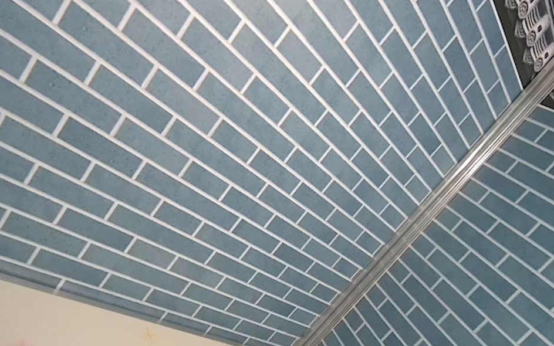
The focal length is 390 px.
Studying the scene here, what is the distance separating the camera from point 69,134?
0.534 metres

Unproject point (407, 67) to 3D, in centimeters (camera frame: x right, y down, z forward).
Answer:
(23.2, -17.2, 74.0)

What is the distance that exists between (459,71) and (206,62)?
1.662 feet

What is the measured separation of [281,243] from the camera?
31.98 inches

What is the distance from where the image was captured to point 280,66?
630mm

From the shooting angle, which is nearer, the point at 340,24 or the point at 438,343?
the point at 340,24

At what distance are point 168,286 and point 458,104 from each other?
677 millimetres

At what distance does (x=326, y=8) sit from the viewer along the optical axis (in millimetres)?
620

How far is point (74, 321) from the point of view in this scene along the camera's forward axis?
58.7 centimetres

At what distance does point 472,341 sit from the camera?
2.519 feet

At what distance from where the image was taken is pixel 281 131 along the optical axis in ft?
2.243

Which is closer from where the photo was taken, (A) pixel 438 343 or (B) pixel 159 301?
(B) pixel 159 301

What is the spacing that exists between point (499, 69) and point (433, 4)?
0.247 metres

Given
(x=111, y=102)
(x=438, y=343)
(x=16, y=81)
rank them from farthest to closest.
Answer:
1. (x=438, y=343)
2. (x=111, y=102)
3. (x=16, y=81)

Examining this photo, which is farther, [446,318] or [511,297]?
[446,318]

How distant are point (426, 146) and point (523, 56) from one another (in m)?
0.246

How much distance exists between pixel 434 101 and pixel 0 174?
2.469ft

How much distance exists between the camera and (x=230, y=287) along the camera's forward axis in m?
0.804

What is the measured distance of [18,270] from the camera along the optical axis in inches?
23.12

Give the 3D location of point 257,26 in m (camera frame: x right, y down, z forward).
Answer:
(-0.029, -0.192, 0.587)

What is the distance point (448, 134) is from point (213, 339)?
66.2 centimetres

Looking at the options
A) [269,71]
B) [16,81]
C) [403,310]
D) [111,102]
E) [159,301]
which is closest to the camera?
[16,81]

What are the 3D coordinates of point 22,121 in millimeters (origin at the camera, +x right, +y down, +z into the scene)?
(-327, -60, 501)
